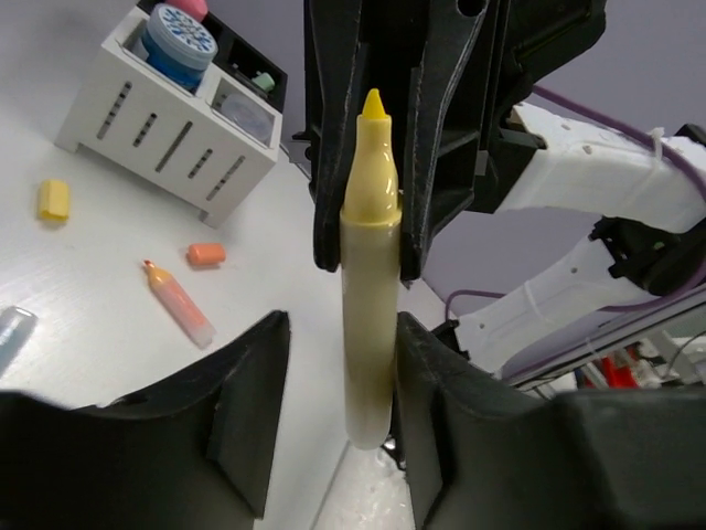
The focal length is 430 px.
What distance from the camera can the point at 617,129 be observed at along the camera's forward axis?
33.0 cm

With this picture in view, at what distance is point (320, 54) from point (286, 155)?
0.67 metres

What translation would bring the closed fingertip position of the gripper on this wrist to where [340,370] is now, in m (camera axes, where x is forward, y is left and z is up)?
(0.413, 0.015, -0.113)

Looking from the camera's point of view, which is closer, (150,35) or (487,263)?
(150,35)

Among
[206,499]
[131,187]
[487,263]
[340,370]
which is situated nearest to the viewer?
[206,499]

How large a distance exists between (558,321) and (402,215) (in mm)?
418

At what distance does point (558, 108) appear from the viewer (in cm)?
61.7

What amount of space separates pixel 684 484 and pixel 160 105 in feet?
1.55

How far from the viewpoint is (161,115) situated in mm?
423

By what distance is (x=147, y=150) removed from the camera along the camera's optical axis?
45.1 centimetres

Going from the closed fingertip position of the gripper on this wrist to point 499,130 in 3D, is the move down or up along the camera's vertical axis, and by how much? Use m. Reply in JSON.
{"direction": "up", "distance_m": 0.099}

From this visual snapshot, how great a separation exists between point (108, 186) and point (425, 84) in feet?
1.48

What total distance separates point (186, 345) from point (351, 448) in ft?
0.74

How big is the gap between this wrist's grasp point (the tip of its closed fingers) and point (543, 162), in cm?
19.3

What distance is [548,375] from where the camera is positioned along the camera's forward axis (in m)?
0.84

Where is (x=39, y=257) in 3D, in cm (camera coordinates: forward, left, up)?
(36.8, 27.3, 1.2)

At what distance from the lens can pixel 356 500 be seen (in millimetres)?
469

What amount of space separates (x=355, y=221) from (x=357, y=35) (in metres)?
0.06

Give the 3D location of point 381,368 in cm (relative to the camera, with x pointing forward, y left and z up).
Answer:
(11.5, -0.7, -2.6)

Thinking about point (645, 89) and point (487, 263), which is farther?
point (487, 263)

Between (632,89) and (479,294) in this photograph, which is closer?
(632,89)

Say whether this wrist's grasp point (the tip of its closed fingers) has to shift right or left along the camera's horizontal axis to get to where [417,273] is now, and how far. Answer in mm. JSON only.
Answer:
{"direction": "right", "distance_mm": 20}

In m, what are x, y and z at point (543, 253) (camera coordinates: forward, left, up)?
(0.765, -0.333, 0.032)

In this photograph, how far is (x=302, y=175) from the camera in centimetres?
76.2

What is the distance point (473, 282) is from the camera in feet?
2.73

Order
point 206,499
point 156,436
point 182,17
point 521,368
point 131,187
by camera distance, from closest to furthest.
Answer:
point 156,436
point 206,499
point 182,17
point 131,187
point 521,368

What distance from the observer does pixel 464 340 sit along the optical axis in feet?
1.69
